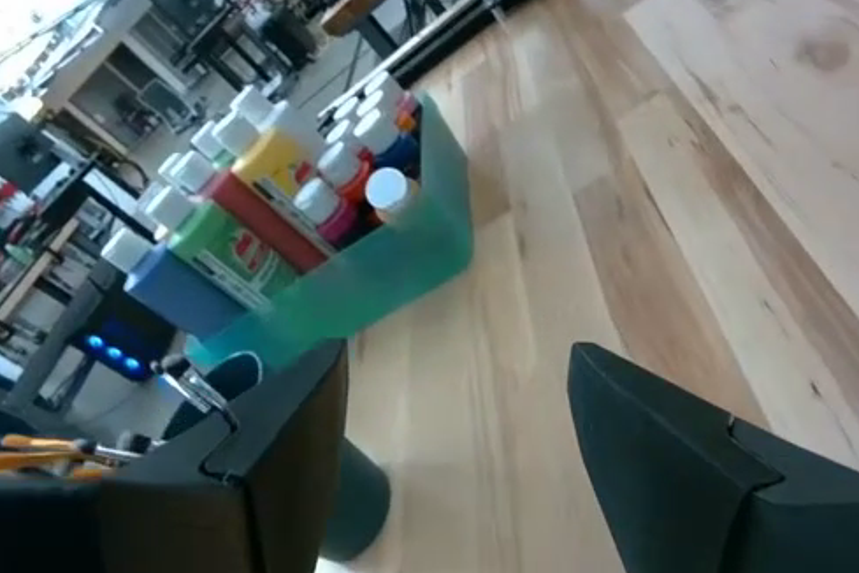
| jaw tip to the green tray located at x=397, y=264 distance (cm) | 28.4 |
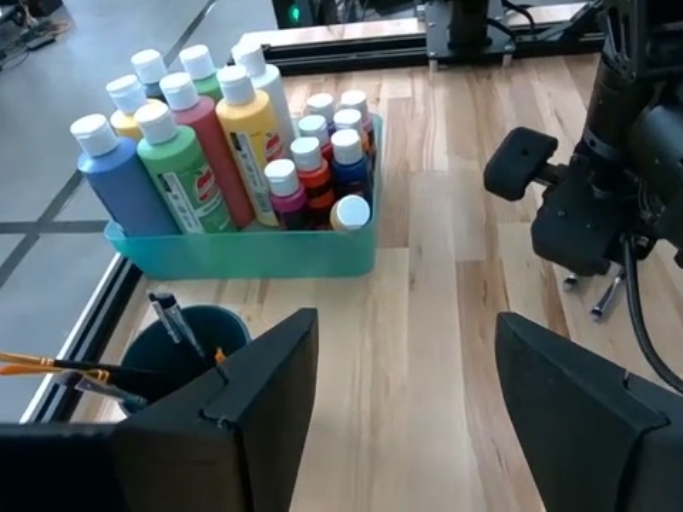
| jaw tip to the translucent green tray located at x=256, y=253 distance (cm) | 33.3 |
